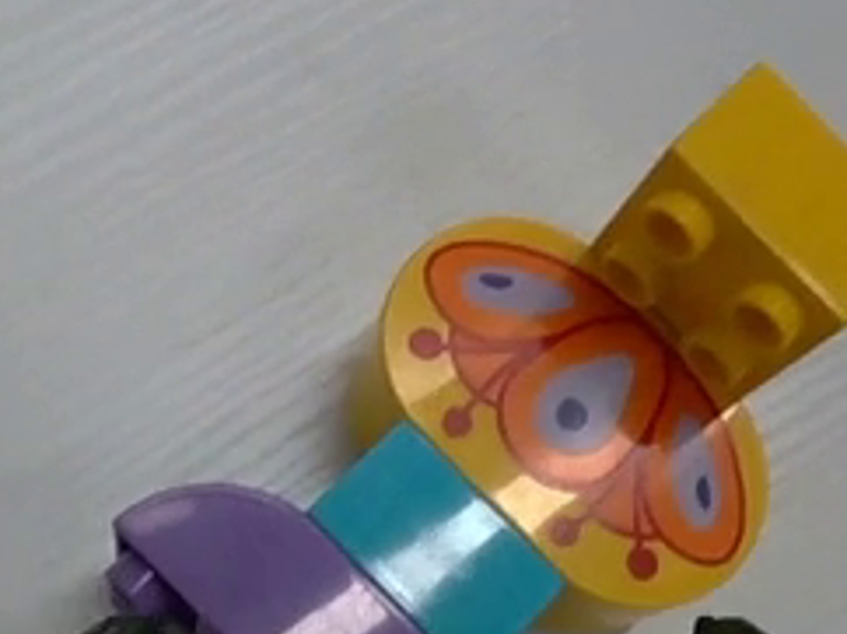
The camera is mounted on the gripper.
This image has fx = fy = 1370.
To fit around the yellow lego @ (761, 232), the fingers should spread 0.033m.
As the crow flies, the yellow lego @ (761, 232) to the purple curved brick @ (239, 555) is 0.075m.
